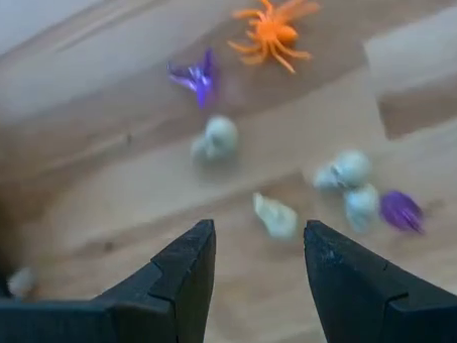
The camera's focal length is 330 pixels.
What width must the gripper clear to close on the pale whitish trinket near (278, 217)?
[A] 25 millimeters [B] 15 millimeters
B
What's the end-to-end length of the pale whitish trinket near (278, 217)?
[A] 52 millimeters [B] 24 millimeters [C] 35 millimeters
B
